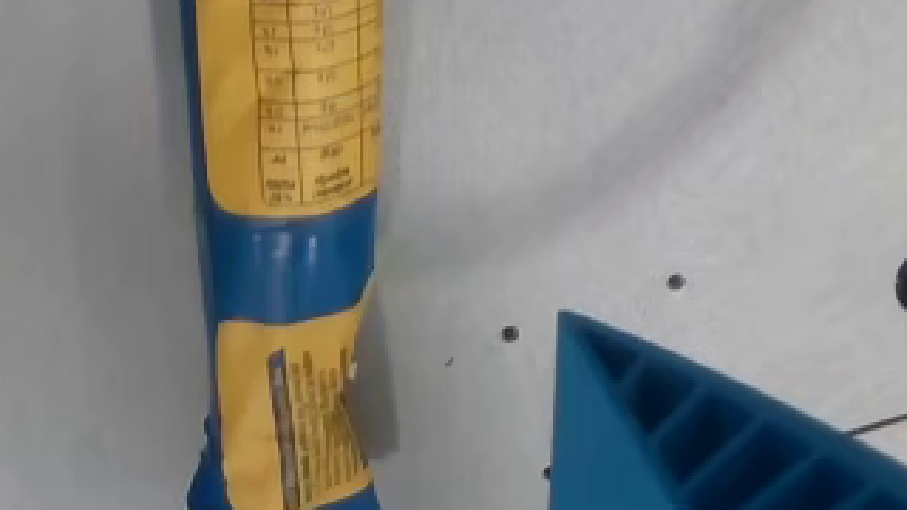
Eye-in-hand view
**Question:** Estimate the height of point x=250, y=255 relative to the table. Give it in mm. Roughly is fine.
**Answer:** It's 31 mm up.

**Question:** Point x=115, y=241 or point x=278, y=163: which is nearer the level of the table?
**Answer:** It's point x=115, y=241.

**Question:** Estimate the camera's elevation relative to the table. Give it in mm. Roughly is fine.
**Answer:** The camera is at 328 mm.

